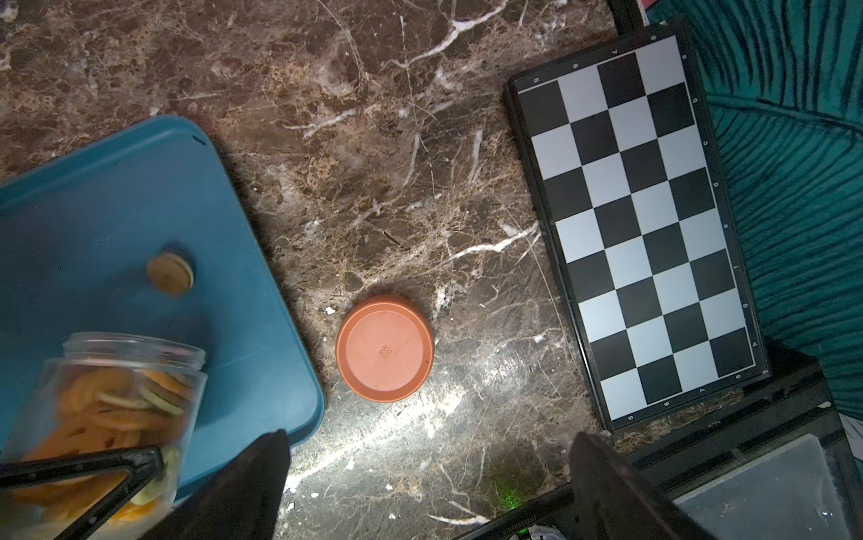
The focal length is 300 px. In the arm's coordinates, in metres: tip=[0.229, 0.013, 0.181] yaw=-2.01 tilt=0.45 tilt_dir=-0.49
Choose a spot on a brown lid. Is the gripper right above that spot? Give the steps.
Brown lid: pixel (384, 348)
Where the gripper would land: (424, 341)
Offset right in the picture: about -0.033 m
Offset up in the picture: about -0.007 m
Picture right, in the arm's axes = (cos(yaw), sin(yaw)) = (cos(-2.01), sin(-2.01)) = (-0.425, -0.905)
Picture up, in the arm's axes = (-sin(yaw), cos(yaw)) = (0.905, -0.425)
Move = offset right * picture right + offset up * picture up = -0.033 * (-0.425, -0.905) + (-0.007) * (0.905, -0.425) = (0.008, 0.033) m
Goal = tip + move = (0.229, 0.013) + (0.008, 0.033) = (0.237, 0.046) m
Distance to move = sqrt(0.008^2 + 0.033^2) = 0.034 m
Lined up (within 0.02 m)? 0.034 >= 0.02, so no
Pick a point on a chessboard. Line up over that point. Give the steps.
Chessboard: pixel (630, 223)
Where the gripper would land: (424, 341)
Offset right in the picture: about 0.161 m
Offset up in the picture: about 0.089 m
Picture right, in the arm's axes = (cos(yaw), sin(yaw)) = (cos(-2.01), sin(-2.01)) = (-0.425, -0.905)
Picture up, in the arm's axes = (-sin(yaw), cos(yaw)) = (0.905, -0.425)
Move = offset right * picture right + offset up * picture up = 0.161 * (-0.425, -0.905) + 0.089 * (0.905, -0.425) = (0.012, -0.184) m
Goal = tip + move = (0.229, 0.013) + (0.012, -0.184) = (0.241, -0.171) m
Distance to move = sqrt(0.012^2 + (-0.184)^2) = 0.184 m
Lined up before moving (within 0.02 m)? 0.184 >= 0.02, so no
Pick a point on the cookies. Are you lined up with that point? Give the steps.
Cookies: pixel (107, 411)
Where the gripper would land: (424, 341)
Offset right in the picture: about -0.183 m
Offset up in the picture: about -0.023 m
Picture right, in the arm's axes = (cos(yaw), sin(yaw)) = (cos(-2.01), sin(-2.01)) = (-0.425, -0.905)
Picture up, in the arm's axes = (-sin(yaw), cos(yaw)) = (0.905, -0.425)
Move = offset right * picture right + offset up * picture up = -0.183 * (-0.425, -0.905) + (-0.023) * (0.905, -0.425) = (0.057, 0.175) m
Goal = tip + move = (0.229, 0.013) + (0.057, 0.175) = (0.286, 0.188) m
Distance to move = sqrt(0.057^2 + 0.175^2) = 0.184 m
Lined up (within 0.02 m)? 0.184 >= 0.02, so no
